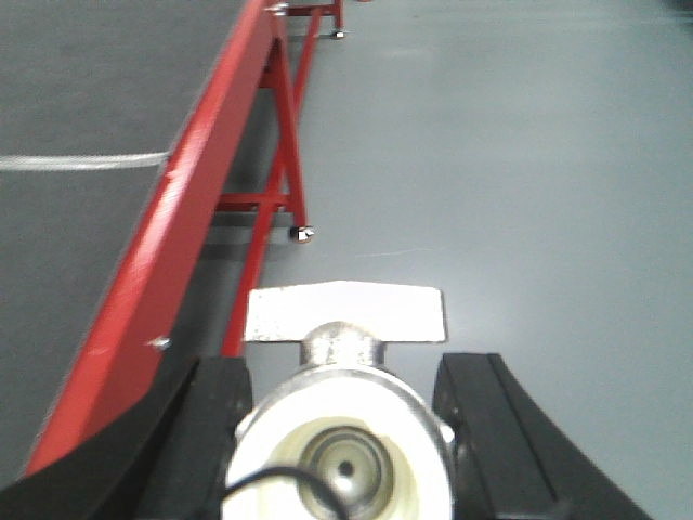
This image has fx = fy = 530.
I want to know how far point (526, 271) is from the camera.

Roughly 151.7 cm.

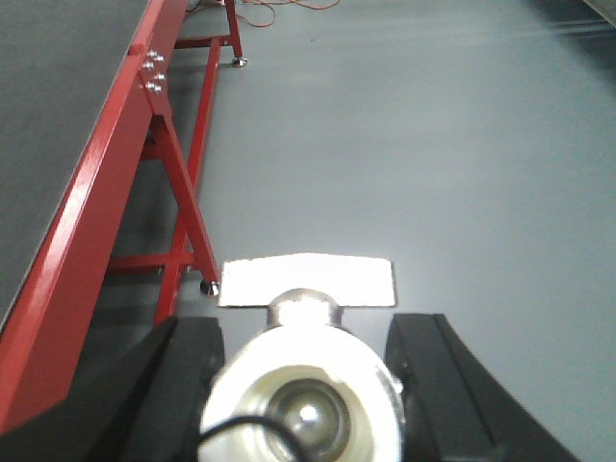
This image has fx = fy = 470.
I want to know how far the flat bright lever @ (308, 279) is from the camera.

Roughly 23.5 cm.

